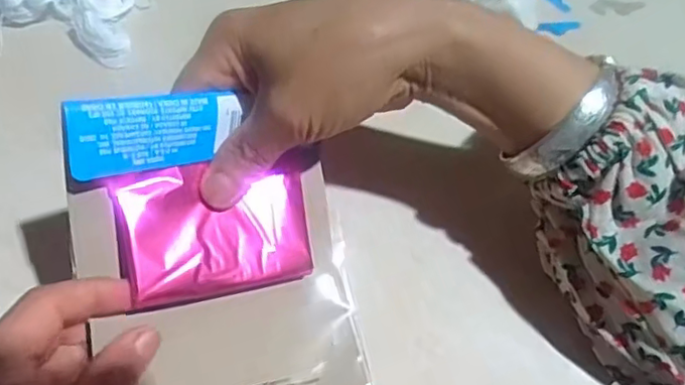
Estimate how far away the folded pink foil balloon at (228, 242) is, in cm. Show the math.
Edge pixels: (121, 246), (305, 208)
True size ≈ 8.1 cm
Size in pixels = √((305 − 121)² + (246 − 208)²) = 188 px
Focal length ≈ 630 px
Distance from the camera = focal length × true size ÷ size in pixels = 630 × 8.1 ÷ 188 = 27.1 cm
